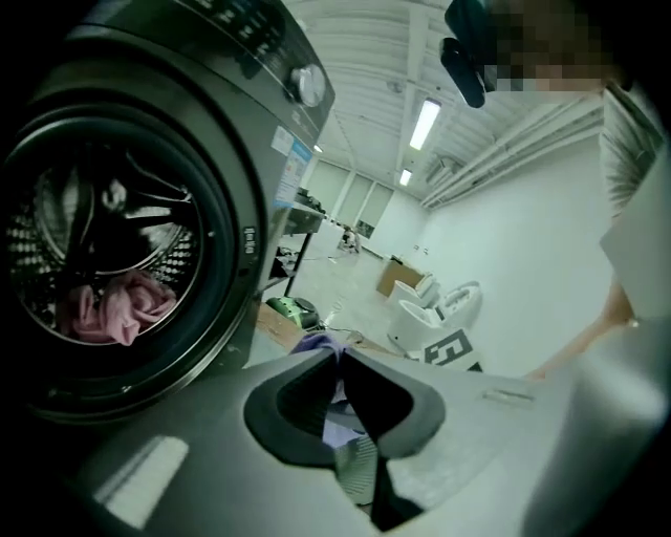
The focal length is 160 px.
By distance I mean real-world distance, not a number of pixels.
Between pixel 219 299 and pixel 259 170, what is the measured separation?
0.23 metres

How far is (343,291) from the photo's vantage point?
2.07 m

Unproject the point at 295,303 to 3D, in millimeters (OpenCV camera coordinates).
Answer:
(-275, 217, 1019)

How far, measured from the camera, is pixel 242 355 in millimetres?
417

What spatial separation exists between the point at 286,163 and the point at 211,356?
0.41 m

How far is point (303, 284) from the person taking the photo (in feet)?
5.84

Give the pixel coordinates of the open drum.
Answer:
(106, 263)

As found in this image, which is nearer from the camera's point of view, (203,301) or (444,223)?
(203,301)

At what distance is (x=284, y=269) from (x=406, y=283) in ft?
6.49

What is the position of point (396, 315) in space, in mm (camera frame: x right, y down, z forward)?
(628, 460, 1553)

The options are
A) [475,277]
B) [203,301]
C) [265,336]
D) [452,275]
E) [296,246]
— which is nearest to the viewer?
[203,301]

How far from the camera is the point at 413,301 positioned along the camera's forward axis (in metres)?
2.07

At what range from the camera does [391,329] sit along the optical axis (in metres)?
1.58

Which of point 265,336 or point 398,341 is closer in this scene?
point 265,336

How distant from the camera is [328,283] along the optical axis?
2083 millimetres

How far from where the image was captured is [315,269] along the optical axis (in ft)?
7.52

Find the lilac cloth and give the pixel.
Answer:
[339, 429]

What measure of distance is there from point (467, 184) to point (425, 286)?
7.081 feet

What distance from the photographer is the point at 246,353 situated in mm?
443
